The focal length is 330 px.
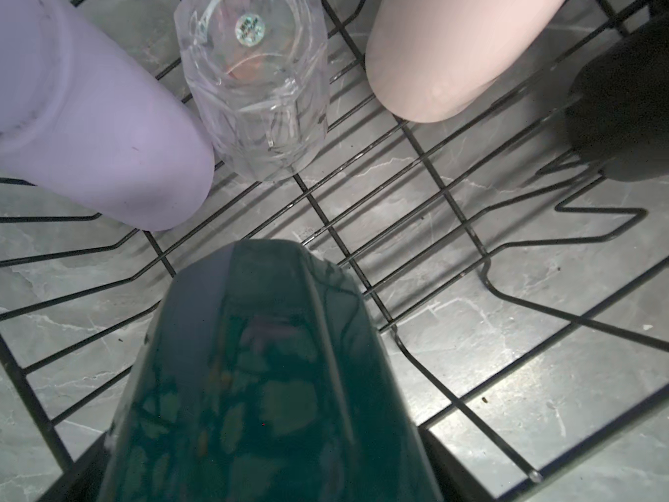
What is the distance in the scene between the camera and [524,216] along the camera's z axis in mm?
274

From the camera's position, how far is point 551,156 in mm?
277

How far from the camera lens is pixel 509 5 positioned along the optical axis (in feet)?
0.491

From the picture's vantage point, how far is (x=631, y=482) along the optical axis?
0.920ft

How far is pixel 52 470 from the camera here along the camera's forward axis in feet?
0.734

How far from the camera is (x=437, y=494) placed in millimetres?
66

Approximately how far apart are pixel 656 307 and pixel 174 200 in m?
0.342

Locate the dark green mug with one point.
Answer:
[266, 396]

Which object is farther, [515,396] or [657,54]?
[515,396]

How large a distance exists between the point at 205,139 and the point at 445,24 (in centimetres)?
14.0

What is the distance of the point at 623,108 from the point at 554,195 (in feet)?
0.228

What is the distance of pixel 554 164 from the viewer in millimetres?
272

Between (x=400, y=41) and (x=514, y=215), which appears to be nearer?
(x=400, y=41)

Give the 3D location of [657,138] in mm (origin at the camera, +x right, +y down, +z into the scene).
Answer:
(164, -55, 212)

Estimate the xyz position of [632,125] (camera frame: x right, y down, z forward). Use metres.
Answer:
(0.157, -0.063, 0.217)

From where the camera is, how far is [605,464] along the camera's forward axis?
27.9cm

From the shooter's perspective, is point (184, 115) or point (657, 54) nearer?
point (184, 115)

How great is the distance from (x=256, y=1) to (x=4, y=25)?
3.72 inches
